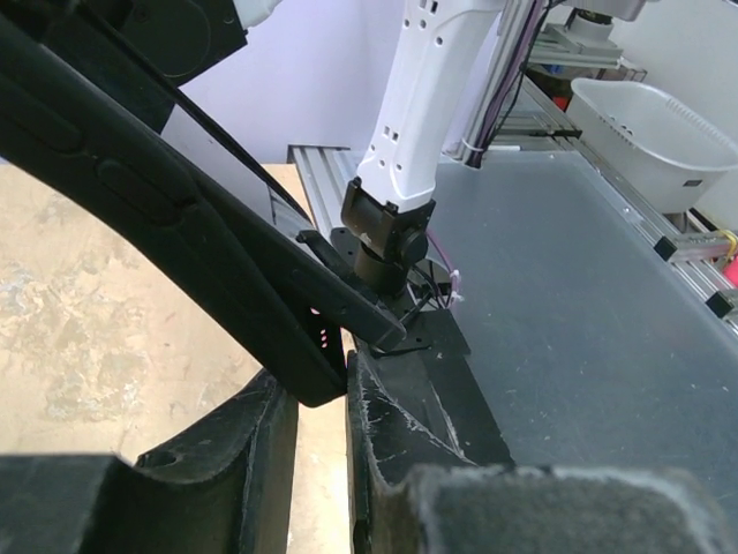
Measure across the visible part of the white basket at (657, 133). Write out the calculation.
Actual size: about 35.3 cm
Edges: (595, 80), (708, 188)
Size in pixels = sqrt((708 - 595)^2 + (188 - 80)^2) = 156 px
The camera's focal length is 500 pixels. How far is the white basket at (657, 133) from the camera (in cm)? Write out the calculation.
Distance = focal length * actual size / size in pixels = 500 * 35.3 / 156 = 113.1 cm
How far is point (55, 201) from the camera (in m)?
0.611
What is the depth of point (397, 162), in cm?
44.4
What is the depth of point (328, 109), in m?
0.745
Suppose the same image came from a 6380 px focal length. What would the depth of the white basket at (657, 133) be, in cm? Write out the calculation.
Distance = focal length * actual size / size in pixels = 6380 * 35.3 / 156 = 1443.7 cm
